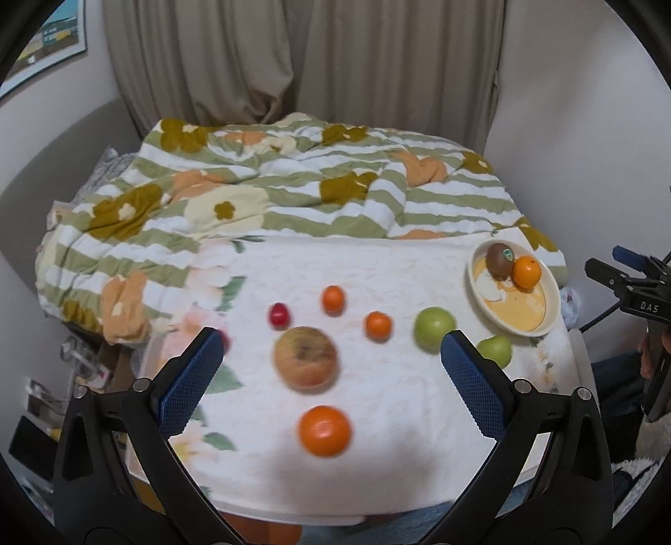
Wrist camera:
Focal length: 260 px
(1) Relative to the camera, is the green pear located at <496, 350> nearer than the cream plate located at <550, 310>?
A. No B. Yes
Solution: B. Yes
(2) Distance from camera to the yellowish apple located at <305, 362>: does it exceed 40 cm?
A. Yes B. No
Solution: B. No
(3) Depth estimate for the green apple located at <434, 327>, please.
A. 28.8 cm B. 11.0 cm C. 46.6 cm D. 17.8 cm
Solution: A. 28.8 cm
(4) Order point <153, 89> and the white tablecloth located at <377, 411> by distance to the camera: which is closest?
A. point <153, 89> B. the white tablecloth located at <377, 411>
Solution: B. the white tablecloth located at <377, 411>
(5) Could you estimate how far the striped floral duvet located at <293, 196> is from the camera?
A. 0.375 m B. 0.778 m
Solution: B. 0.778 m
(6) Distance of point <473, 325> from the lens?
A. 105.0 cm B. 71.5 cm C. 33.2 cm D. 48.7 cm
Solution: C. 33.2 cm
